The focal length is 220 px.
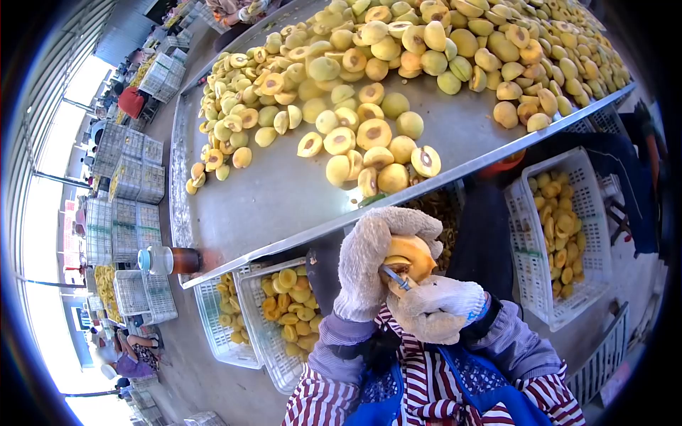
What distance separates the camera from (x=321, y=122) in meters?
0.504

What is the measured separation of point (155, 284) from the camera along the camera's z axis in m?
1.245

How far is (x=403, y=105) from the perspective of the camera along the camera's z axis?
455mm

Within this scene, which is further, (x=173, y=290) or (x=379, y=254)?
(x=173, y=290)

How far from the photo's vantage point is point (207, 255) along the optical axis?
0.660 metres

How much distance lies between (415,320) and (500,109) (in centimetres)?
48.0

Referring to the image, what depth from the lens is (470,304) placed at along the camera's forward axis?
20.1 cm

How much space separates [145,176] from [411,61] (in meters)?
2.211

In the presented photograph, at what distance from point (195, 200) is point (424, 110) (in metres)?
0.838

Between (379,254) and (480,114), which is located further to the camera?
(480,114)

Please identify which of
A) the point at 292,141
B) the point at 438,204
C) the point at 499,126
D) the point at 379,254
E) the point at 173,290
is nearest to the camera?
the point at 379,254

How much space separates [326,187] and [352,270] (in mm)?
360

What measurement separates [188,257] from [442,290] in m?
0.802

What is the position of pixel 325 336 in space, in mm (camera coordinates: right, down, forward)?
(-20, 168, 253)

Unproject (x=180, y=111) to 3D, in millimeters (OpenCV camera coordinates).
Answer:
(-888, -545, 887)

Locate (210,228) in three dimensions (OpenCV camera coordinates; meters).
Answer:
(-0.448, 0.064, 0.661)

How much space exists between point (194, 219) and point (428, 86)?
90.0cm

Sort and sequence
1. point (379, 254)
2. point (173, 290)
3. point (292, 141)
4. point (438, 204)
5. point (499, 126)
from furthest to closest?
point (173, 290) → point (438, 204) → point (292, 141) → point (499, 126) → point (379, 254)

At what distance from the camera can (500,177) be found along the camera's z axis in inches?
24.82

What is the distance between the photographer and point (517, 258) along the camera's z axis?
636 mm

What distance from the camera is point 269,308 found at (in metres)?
0.764

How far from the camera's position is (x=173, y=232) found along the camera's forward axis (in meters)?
0.688
